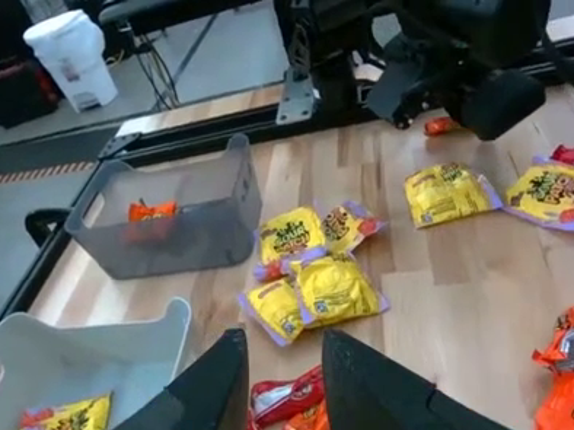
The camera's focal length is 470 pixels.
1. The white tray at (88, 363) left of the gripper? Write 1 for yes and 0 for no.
1
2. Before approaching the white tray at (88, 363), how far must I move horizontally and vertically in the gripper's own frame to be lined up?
It's 158mm to the left and 184mm down.
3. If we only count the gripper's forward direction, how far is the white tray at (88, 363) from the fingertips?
The white tray at (88, 363): 292mm.
